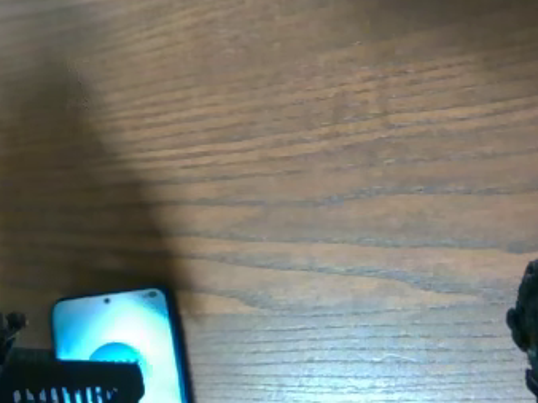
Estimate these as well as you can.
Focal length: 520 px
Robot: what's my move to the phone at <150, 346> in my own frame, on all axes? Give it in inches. Move the gripper 1.9 in left, 5.8 in down and 5.4 in forward.
